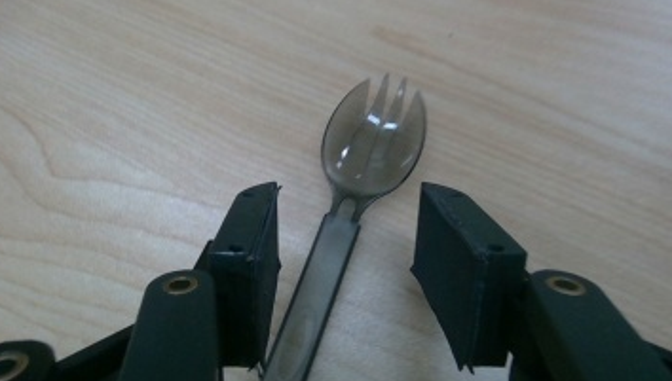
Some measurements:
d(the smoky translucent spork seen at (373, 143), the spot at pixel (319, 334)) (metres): 0.06
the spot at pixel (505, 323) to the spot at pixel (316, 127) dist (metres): 0.09
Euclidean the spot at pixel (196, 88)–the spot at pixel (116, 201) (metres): 0.05
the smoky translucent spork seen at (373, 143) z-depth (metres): 0.13
